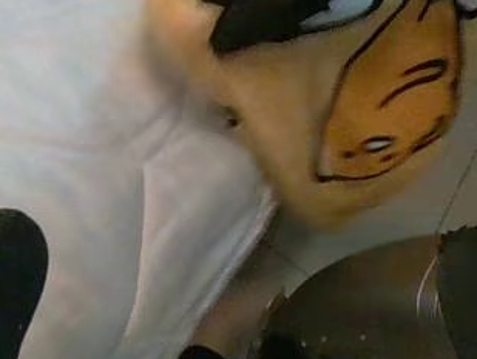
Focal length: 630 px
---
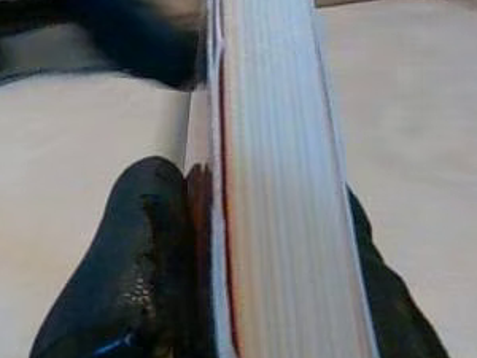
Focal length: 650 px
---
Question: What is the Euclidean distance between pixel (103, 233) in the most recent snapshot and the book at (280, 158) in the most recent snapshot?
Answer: 0.023 m.

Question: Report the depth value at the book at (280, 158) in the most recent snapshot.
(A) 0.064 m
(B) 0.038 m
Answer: (A) 0.064 m

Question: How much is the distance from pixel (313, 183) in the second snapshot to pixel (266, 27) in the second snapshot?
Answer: 0.018 m.

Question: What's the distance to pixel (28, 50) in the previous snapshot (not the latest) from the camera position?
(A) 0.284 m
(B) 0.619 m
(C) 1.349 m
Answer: (A) 0.284 m

